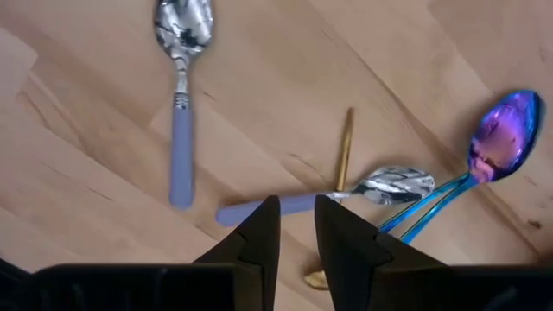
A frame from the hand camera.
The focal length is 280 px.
Operator: left or right of the jaws: the silver spoon near (x=398, y=185)
Reply in plain English.
Robot: With respect to the fingers, the silver spoon near (x=398, y=185) is located on the right.
Operator: how far forward must the claw go to be level with the silver spoon near (x=398, y=185)
In centimetres, please. Reply in plain English.
Robot: The forward offset of the silver spoon near (x=398, y=185) from the gripper's fingertips along the gripper's axis is 9.8 centimeters.
